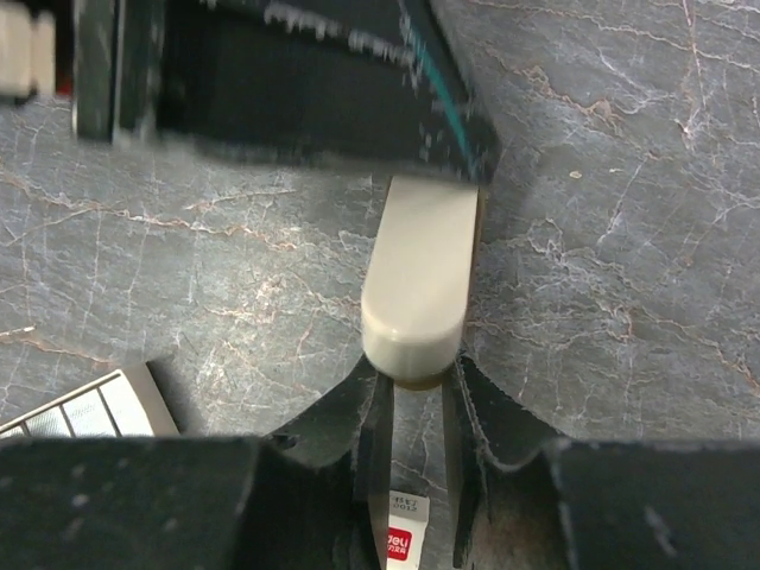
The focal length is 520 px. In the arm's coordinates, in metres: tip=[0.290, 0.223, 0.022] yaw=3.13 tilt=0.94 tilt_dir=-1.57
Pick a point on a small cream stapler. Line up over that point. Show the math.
Small cream stapler: at (422, 274)
Where the gripper would land: (419, 344)
Gap right in the image ≈ 0.002 m
Gap up in the image ≈ 0.017 m
Image right, in the arm's axes = (cos(yaw), sin(yaw)) = (cos(3.13), sin(3.13)) = (-1.000, 0.012)
Image up, in the arm's axes = (-sin(yaw), cos(yaw)) = (-0.012, -1.000)
Move = gap right × image right + gap up × image up = 0.002 × (-1.000, 0.012) + 0.017 × (-0.012, -1.000) = (-0.002, -0.017) m
New position = tip + move = (0.290, 0.223) + (-0.002, -0.017) = (0.288, 0.206) m
Distance to move = √((-0.002)² + (-0.017)²) = 0.017 m
Lined up before moving (within 0.02 m)? 0.017 < 0.02, so yes
